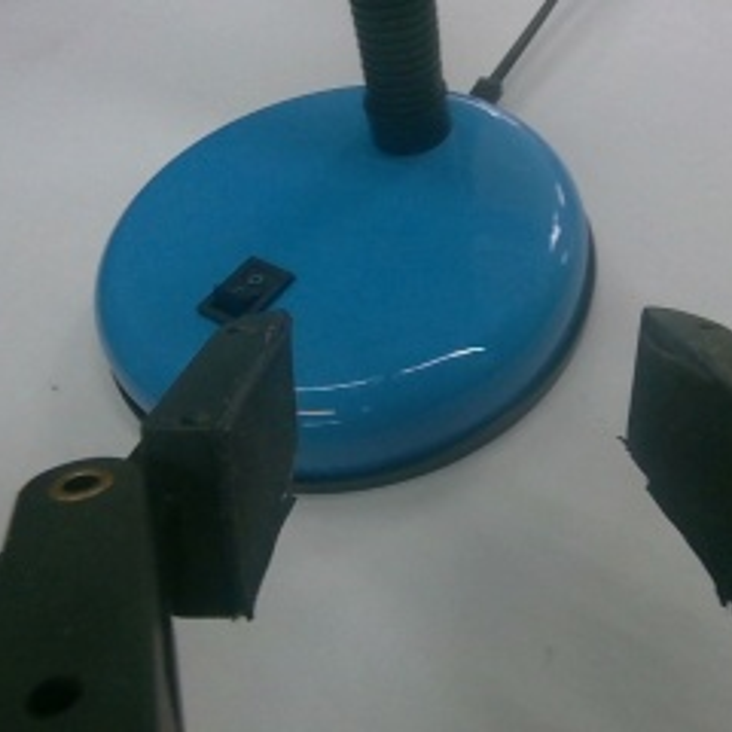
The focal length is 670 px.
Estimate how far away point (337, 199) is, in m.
0.185
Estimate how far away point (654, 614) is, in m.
0.135
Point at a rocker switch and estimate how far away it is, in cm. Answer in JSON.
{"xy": [245, 285], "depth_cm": 16.7}
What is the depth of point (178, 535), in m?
0.074
